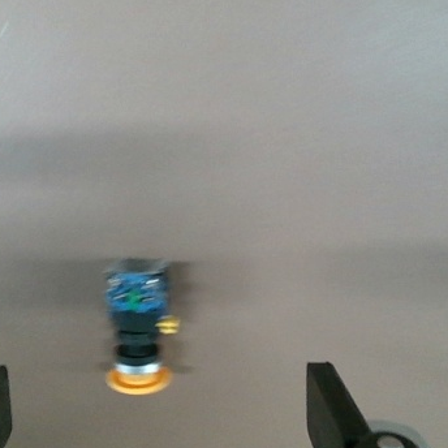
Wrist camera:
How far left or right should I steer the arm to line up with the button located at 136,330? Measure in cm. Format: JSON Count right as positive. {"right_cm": -2}
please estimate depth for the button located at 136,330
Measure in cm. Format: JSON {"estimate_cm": 30}
